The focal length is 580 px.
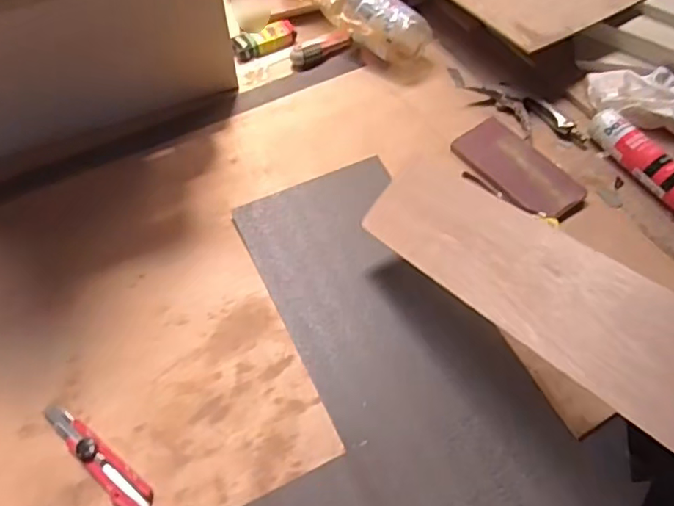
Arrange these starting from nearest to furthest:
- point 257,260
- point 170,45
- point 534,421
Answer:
point 534,421
point 257,260
point 170,45

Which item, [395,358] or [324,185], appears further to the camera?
[324,185]

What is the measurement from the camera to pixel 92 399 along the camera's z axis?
2.251 feet

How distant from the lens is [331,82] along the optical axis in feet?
3.173

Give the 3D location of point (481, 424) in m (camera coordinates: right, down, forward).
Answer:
(0.163, 0.193, 0.666)

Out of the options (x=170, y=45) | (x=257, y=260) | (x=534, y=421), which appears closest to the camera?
(x=534, y=421)

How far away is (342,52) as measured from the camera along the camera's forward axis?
3.258 feet

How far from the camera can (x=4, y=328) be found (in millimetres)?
737

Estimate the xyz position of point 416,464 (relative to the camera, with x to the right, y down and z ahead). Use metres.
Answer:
(0.087, 0.230, 0.642)

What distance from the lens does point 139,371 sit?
699mm

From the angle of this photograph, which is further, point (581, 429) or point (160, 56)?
point (160, 56)

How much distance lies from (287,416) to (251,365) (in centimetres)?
7.7

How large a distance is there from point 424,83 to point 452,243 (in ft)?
1.367

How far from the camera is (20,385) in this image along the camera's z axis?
2.281 ft

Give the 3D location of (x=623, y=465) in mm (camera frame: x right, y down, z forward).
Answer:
(649, 480, 1335)

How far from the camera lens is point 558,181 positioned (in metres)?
0.832

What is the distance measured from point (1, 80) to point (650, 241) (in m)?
0.933

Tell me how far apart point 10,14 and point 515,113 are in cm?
72.9

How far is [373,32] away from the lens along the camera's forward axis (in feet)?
3.124

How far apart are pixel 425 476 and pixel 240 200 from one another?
0.442m

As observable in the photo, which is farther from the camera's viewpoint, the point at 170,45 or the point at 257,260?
the point at 170,45

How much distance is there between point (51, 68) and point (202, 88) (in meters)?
0.223

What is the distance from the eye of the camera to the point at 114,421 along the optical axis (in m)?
0.668
